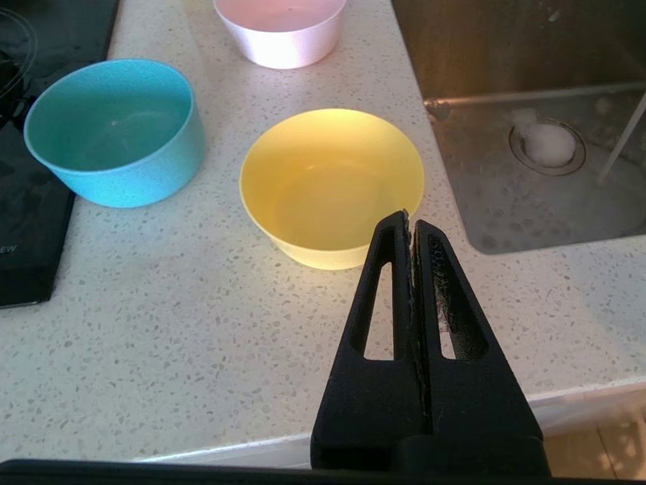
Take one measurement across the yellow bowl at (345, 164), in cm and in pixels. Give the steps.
Physical span ≈ 11.9 cm
Edge pixels: (272, 239), (388, 122)
Span in pixels = √((388 − 272)² + (239 − 122)²) = 165 px
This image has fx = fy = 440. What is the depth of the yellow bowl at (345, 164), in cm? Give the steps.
Distance from the camera = focal length × physical span / span in pixels = 440 × 11.9 / 165 = 31.7 cm
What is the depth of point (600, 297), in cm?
29.4
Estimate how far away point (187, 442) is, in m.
0.246
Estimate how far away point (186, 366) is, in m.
0.268
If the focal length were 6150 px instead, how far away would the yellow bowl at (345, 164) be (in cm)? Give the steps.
Distance from the camera = focal length × physical span / span in pixels = 6150 × 11.9 / 165 = 443.5 cm
